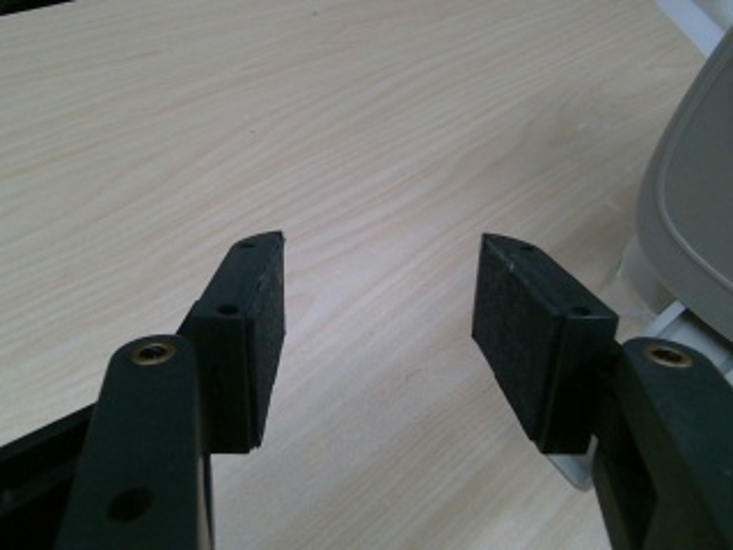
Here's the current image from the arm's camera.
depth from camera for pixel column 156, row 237 I'd estimate 0.249 m.
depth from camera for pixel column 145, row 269 I'd estimate 0.235 m.
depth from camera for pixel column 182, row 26 I'd estimate 0.388 m.
